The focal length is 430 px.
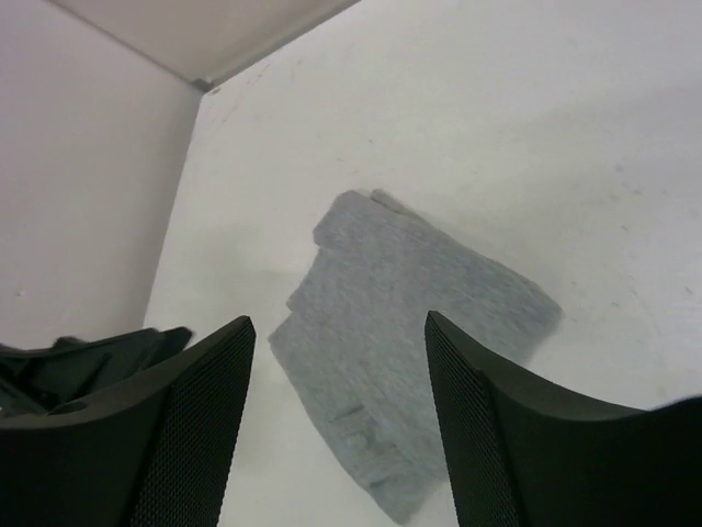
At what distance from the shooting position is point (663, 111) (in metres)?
0.260

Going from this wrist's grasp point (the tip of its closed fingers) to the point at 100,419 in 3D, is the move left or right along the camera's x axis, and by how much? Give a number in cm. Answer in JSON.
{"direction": "left", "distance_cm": 3.4}

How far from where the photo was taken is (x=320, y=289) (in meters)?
0.408

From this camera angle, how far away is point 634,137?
0.877 feet

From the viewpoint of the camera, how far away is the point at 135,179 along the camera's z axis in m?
0.783

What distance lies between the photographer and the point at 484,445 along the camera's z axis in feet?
0.276

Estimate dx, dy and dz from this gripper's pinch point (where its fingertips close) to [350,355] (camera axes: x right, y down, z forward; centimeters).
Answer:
(0.3, 5.3, 20.5)

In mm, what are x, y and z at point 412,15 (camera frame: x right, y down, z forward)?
(62, -261, 444)

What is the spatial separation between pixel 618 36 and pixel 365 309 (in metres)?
0.264

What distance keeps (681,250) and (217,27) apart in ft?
2.274

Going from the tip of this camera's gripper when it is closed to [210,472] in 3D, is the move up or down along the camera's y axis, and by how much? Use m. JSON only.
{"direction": "down", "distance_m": 0.030}

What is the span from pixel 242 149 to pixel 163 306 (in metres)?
0.276

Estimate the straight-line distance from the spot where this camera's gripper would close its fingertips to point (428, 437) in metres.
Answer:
0.174

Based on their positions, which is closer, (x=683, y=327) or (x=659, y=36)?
(x=683, y=327)

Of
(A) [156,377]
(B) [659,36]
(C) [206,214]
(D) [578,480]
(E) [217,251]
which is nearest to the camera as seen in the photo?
(D) [578,480]

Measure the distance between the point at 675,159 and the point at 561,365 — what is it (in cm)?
13.8

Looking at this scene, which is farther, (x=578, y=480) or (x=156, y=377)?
(x=156, y=377)

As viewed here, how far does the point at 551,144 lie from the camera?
0.305 m

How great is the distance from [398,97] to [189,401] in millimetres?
396

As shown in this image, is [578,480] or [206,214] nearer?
[578,480]

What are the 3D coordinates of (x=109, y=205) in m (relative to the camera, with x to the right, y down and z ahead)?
(-0.427, -0.108, 0.750)

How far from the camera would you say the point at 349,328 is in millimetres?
365

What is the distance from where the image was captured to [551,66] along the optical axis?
0.320m

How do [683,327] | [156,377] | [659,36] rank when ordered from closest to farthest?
[156,377], [683,327], [659,36]

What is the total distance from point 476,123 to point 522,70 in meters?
0.051

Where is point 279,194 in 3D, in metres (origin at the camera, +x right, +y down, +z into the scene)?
(-0.090, -0.089, 0.529)

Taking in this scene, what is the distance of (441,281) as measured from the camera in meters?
0.300
